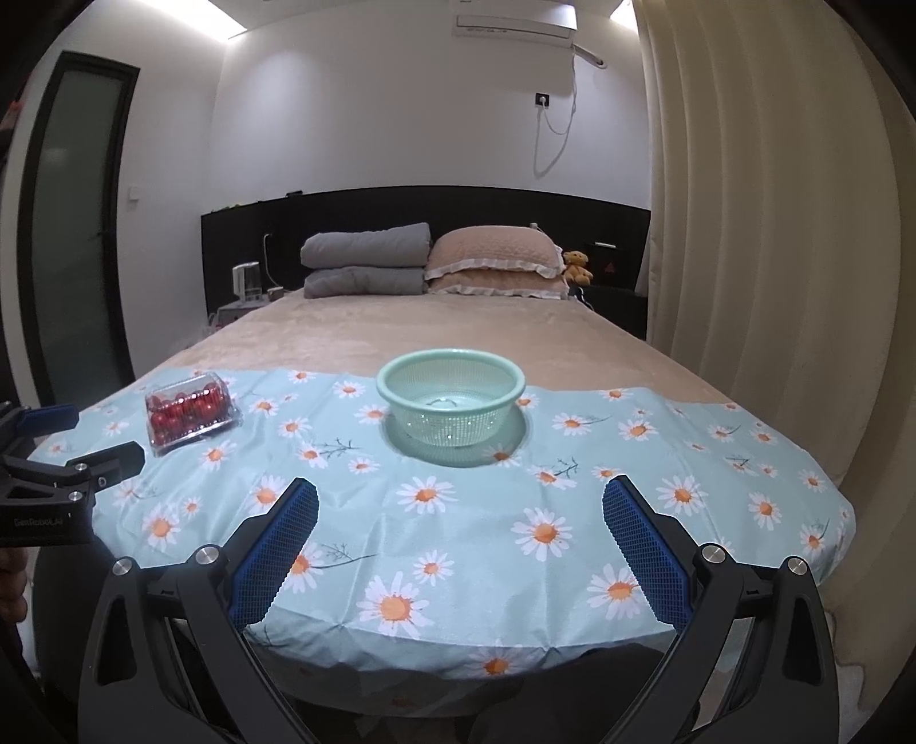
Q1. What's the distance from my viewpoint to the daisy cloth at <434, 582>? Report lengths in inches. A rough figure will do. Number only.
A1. 11

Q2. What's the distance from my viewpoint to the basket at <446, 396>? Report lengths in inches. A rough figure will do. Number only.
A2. 23

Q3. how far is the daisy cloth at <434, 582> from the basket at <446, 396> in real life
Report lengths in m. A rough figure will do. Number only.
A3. 0.35

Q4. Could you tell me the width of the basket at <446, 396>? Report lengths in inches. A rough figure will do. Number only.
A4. 7

